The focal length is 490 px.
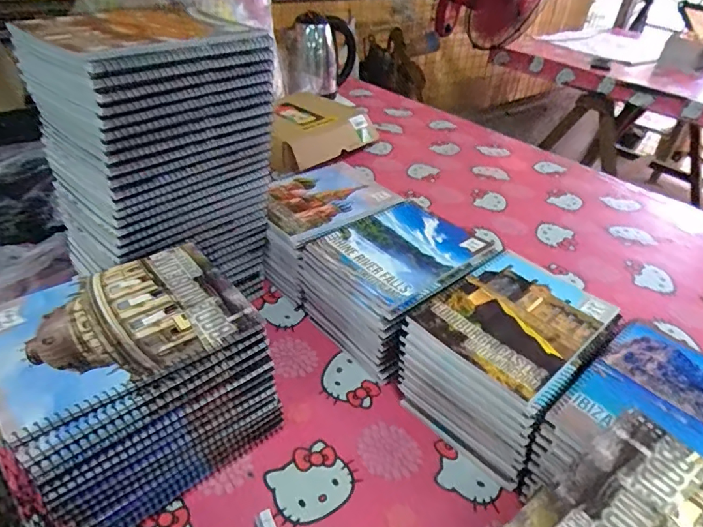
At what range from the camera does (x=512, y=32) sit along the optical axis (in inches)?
73.46

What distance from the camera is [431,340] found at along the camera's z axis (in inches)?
19.75

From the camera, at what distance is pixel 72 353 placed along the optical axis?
1.256 feet

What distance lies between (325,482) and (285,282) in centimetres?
30.0

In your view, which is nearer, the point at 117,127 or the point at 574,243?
the point at 117,127

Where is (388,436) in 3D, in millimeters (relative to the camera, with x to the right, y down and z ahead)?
(40, 189, 531)

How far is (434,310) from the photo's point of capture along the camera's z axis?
52.3 cm

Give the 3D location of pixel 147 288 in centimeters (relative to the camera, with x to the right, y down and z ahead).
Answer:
(-18.7, 2.3, 44.6)

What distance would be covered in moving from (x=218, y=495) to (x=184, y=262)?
0.228m

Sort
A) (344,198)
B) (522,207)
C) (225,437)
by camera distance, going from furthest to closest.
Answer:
1. (522,207)
2. (344,198)
3. (225,437)

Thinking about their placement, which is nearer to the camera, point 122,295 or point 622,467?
point 622,467

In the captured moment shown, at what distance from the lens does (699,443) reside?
1.338 feet

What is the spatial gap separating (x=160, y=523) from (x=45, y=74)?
1.416 ft

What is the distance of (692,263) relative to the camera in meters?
0.848

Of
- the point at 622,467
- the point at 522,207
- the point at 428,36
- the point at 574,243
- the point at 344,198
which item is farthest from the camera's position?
the point at 428,36

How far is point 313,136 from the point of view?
3.315 ft

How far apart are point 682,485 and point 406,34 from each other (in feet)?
6.301

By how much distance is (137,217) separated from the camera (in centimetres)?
50.2

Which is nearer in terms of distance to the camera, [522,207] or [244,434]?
[244,434]

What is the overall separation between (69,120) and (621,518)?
0.556 meters

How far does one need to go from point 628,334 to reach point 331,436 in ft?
1.093

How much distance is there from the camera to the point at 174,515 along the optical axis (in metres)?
0.449

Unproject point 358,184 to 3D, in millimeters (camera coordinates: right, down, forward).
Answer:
(12, -122, 748)
